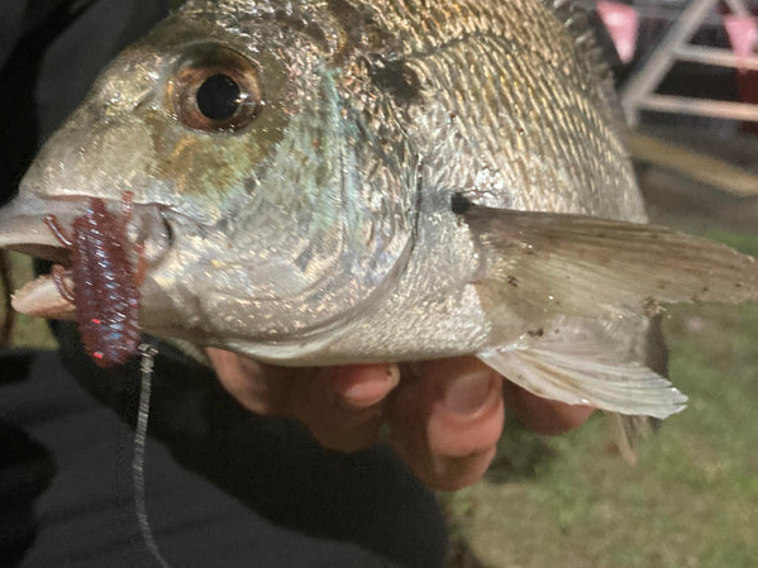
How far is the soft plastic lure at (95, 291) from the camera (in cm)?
16.5
